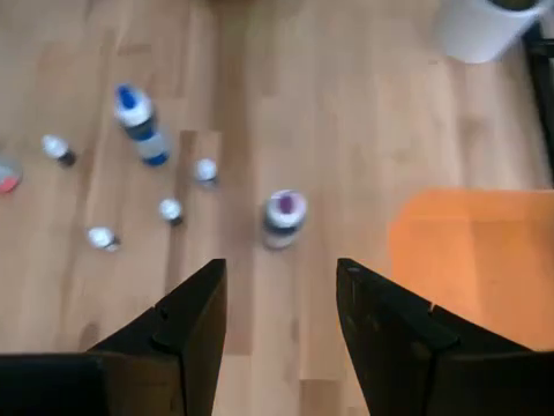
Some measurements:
Q: Suppose the blue-capped bottle at (134, 111) and a cup placed at the exact middle of the image trade positions. Which way does the cup travel, left or right?
A: right
B: left
A: B
Q: The blue-capped bottle at (134, 111) should sit in the middle of the final image. Trimming is not allowed, only adding canvas: which side, right or left?
A: right
B: left
A: B
